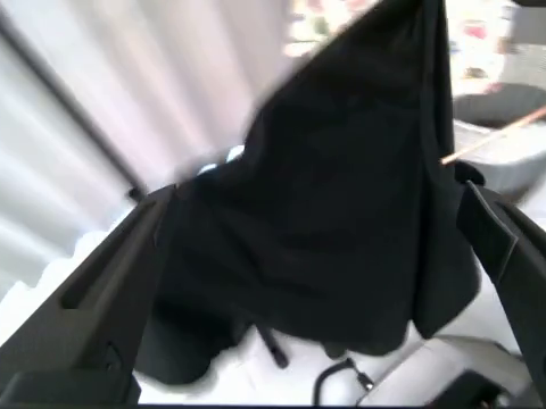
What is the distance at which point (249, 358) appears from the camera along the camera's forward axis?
3.994 ft

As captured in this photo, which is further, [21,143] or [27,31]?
[21,143]

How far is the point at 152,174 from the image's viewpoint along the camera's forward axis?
163.4 centimetres

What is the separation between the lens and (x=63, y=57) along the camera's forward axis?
3.750ft

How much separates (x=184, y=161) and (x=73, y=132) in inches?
18.61

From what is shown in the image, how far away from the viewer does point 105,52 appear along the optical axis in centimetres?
119.5

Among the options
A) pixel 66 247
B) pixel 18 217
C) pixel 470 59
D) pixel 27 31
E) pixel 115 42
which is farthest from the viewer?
pixel 66 247

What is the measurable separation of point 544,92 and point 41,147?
5.439 feet

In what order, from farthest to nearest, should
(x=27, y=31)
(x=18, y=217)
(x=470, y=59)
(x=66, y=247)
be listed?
(x=66, y=247)
(x=18, y=217)
(x=27, y=31)
(x=470, y=59)

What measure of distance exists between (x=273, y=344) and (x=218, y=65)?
1.035m

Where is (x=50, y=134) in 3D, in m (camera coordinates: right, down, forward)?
(-0.745, -0.236, 1.274)

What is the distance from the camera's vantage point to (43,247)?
1.544 meters

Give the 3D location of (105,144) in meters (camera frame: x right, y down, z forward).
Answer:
(-0.627, -0.225, 1.420)

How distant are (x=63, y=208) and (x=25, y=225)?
0.456ft

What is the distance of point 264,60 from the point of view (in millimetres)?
1498

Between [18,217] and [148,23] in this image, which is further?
[18,217]

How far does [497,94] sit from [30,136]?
1.568m

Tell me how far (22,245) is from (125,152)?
0.545m

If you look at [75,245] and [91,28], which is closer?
[91,28]

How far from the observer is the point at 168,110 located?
146.3 cm

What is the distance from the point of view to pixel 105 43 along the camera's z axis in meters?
1.177

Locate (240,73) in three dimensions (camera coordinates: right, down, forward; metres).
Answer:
(-0.126, -0.526, 1.489)

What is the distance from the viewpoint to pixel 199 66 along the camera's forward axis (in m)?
1.400
